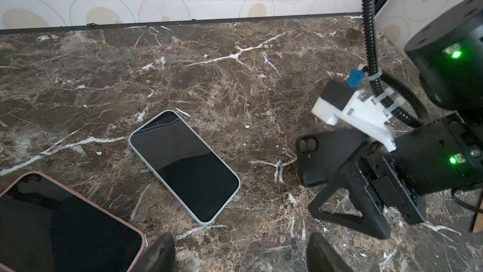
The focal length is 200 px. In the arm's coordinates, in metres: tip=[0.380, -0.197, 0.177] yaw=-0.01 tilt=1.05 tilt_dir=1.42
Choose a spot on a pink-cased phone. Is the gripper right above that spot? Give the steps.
Pink-cased phone: pixel (3, 267)
Spot straight below the gripper: (204, 258)
Gap right in the picture ≈ -0.183 m
Gap up in the picture ≈ -0.006 m
Picture right, in the arm's axes = (cos(yaw), sin(yaw)) = (cos(-0.01), sin(-0.01)) = (1.000, -0.010)
Picture up, in the arm's axes = (-sin(yaw), cos(yaw)) = (0.010, 1.000)
Move = gap right × picture right + gap up × picture up = -0.183 × (1.000, -0.010) + (-0.006) × (0.010, 1.000) = (-0.183, -0.004) m
New position = tip + move = (0.380, -0.197) + (-0.183, -0.004) = (0.197, -0.201) m
Distance to move = √((-0.183)² + (-0.004)²) = 0.183 m
Lined up (within 0.02 m)? 0.183 ≥ 0.02, so no
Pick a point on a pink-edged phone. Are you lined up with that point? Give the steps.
Pink-edged phone: pixel (43, 232)
Spot straight below the gripper: (204, 258)
Gap right in the picture ≈ -0.162 m
Gap up in the picture ≈ 0.021 m
Picture right, in the arm's axes = (cos(yaw), sin(yaw)) = (cos(-0.01), sin(-0.01)) = (1.000, -0.010)
Picture up, in the arm's axes = (-sin(yaw), cos(yaw)) = (0.010, 1.000)
Move = gap right × picture right + gap up × picture up = -0.162 × (1.000, -0.010) + 0.021 × (0.010, 1.000) = (-0.162, 0.023) m
New position = tip + move = (0.380, -0.197) + (-0.162, 0.023) = (0.218, -0.174) m
Distance to move = √((-0.162)² + 0.023²) = 0.164 m
Lined up (within 0.02 m)? 0.164 ≥ 0.02, so no
